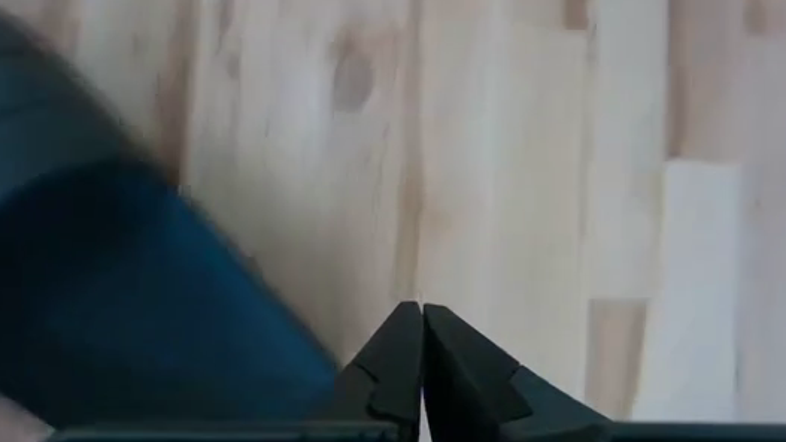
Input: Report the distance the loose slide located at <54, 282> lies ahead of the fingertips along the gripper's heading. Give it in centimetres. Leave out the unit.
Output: 6.8
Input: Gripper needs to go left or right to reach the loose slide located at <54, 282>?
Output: left
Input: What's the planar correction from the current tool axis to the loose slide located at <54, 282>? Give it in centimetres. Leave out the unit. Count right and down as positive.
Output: -13.6, 2.1
